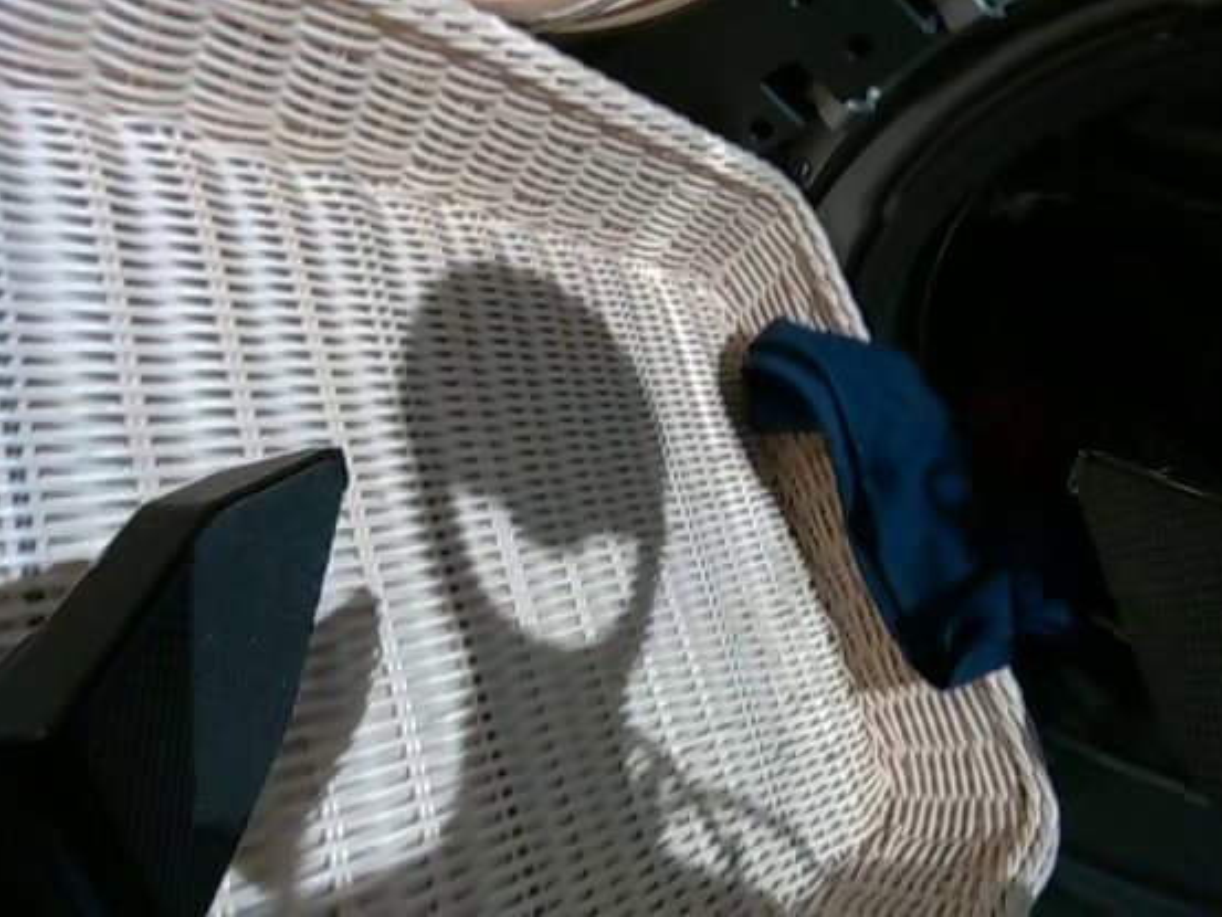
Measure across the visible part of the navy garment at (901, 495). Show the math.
True size: about 17.6 cm
Edges: (786, 320), (1009, 660)
Size in pixels = sqrt((1009 - 786)^2 + (660 - 320)^2) = 407 px
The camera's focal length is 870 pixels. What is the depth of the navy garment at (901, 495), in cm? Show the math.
Distance = focal length * true size / size in pixels = 870 * 17.6 / 407 = 37.6 cm
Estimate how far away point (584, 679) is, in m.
0.282
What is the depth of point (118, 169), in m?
0.224
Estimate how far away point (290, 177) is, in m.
0.265
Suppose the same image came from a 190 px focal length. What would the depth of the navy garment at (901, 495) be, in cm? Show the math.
Distance = focal length * true size / size in pixels = 190 * 17.6 / 407 = 8.2 cm
